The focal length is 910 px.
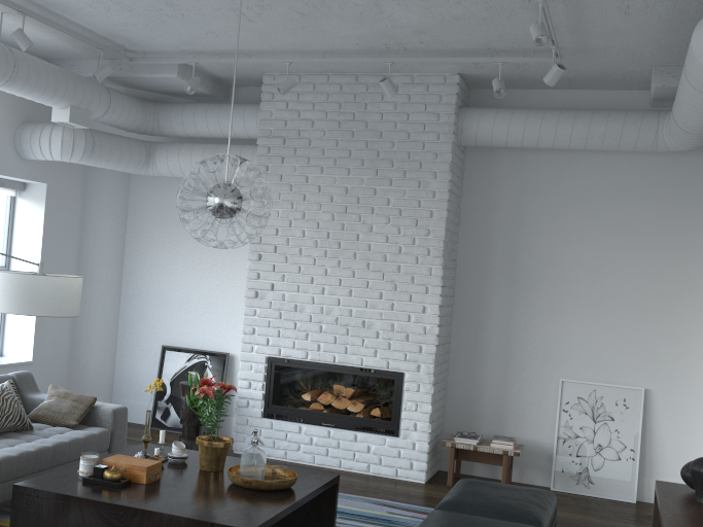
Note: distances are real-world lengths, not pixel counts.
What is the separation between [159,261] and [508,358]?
3.35 m

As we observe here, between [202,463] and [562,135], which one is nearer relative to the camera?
[202,463]

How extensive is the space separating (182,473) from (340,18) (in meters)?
3.00

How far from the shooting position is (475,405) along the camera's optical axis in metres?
7.70

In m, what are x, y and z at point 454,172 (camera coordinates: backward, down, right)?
(-7.35, -0.73, 0.82)

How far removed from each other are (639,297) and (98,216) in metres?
4.84

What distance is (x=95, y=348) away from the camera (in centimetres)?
848

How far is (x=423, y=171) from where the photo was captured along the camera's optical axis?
23.9ft

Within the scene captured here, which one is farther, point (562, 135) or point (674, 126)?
point (562, 135)

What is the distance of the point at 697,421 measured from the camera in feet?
23.7

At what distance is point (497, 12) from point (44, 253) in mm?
4557

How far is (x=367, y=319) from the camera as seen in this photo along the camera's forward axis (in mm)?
7368

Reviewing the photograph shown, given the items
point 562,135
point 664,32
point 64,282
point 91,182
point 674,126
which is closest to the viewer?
point 64,282

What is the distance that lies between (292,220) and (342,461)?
6.57ft

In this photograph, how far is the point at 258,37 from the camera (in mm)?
6506

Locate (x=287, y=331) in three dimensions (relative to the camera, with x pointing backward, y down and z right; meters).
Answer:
(-7.54, 0.57, -0.53)

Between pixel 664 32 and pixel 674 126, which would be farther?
pixel 674 126

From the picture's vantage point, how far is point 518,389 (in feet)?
24.9

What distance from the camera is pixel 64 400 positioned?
6184 mm

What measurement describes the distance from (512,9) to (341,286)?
280 cm

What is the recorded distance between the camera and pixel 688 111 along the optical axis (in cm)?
561

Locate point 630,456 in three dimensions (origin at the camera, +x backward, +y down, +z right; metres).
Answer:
(-7.28, 1.50, 2.16)

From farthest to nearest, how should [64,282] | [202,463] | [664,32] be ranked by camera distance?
[664,32] → [202,463] → [64,282]
